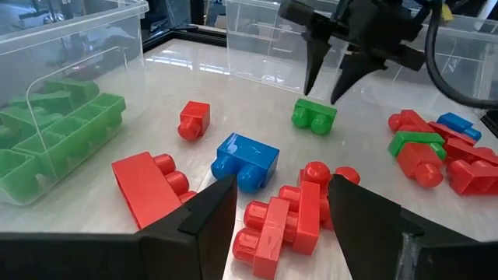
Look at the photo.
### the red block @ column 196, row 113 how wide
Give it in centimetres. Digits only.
3.9

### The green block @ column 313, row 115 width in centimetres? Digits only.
3.6

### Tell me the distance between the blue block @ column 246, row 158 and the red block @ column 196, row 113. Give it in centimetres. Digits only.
10.4

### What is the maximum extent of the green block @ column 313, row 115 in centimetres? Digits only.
6.0

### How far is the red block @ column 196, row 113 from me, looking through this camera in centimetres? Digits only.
33.9

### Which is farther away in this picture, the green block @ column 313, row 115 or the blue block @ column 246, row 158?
green block

